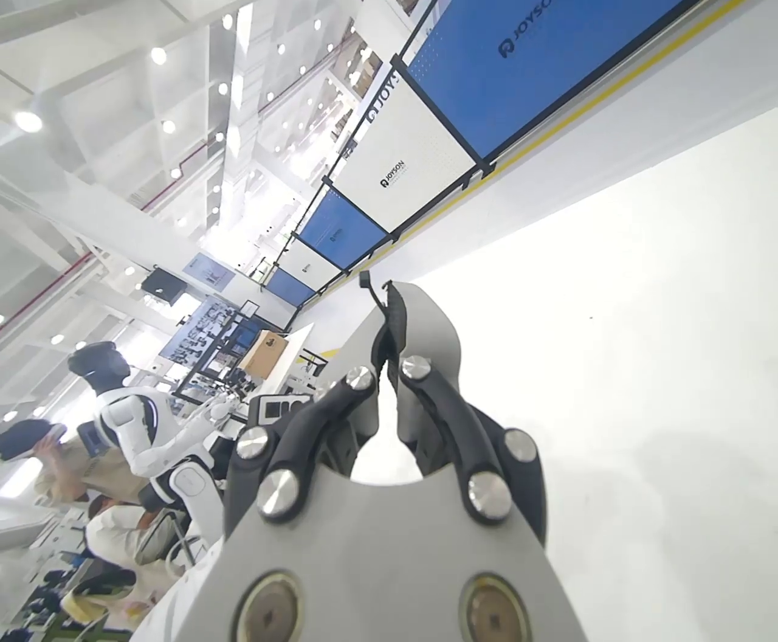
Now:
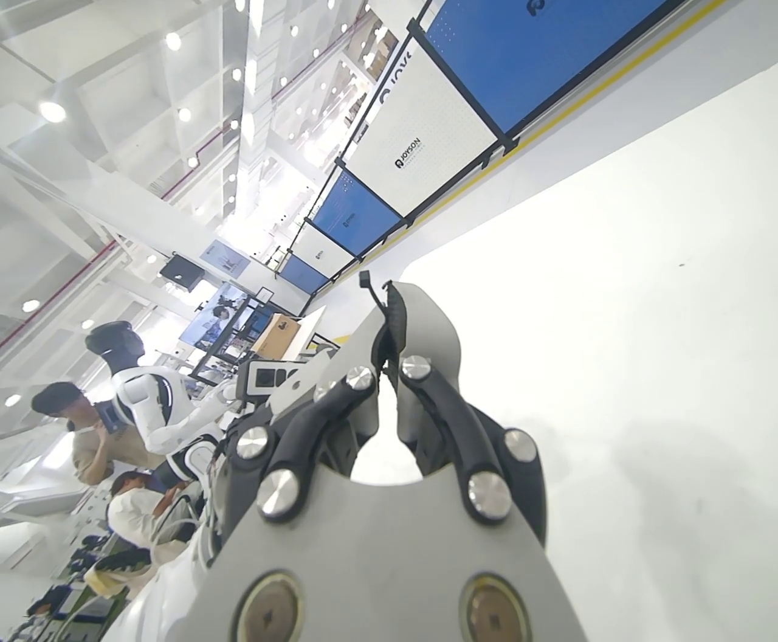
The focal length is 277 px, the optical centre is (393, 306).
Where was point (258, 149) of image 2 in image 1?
[244, 162]
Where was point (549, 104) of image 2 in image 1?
[522, 134]
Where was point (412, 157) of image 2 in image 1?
[396, 177]
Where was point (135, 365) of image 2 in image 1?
[120, 386]
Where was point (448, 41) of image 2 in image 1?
[427, 74]
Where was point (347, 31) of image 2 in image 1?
[334, 50]
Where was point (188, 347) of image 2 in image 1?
[166, 362]
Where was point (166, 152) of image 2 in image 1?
[148, 163]
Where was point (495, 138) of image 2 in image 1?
[473, 163]
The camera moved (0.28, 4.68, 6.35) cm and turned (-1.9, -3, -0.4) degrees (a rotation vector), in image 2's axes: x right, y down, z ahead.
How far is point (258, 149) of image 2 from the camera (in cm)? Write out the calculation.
In image 1: (244, 162)
Lens distortion: small
Corrected for the turn = (244, 162) rotated by (1.9, 3, 0.4) degrees = (261, 153)
Disparity in y = 153 - 149 = 4 px, too small to triangulate
Estimated depth ≈ 529.6 cm
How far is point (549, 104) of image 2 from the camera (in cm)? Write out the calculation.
In image 1: (522, 134)
Lens distortion: small
Corrected for the turn = (522, 134) rotated by (1.9, 3, 0.4) degrees = (545, 117)
Disparity in y = 117 - 104 = 13 px
Pixels from centre = 117 - 306 = -189 px
Depth = (focal length · move down - pixels from centre · move ahead) / disparity = (277 · 4.68 - (-189) · 6.35) / 13 = (1296.36 - (-1200.15)) / 13 = 2496.51 / 13 = 192.0 cm
